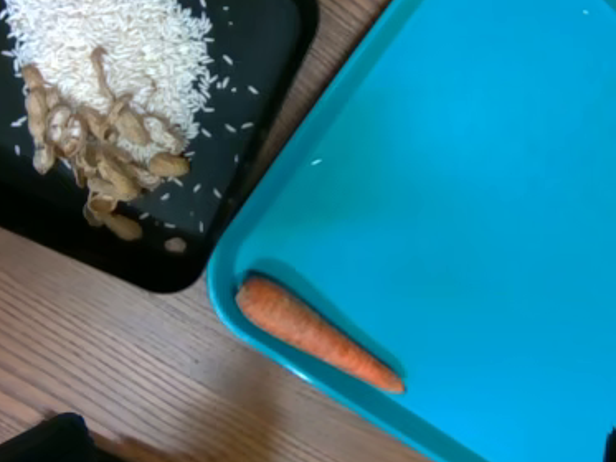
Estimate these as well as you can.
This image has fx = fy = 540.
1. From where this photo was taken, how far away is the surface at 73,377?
About 36.5 cm.
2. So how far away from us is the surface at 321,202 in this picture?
About 32.8 cm.
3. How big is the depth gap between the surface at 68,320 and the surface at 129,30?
About 5.4 cm.
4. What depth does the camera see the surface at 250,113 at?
About 31.4 cm.
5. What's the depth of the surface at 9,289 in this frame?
About 34.8 cm.
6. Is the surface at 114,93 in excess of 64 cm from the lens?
No.
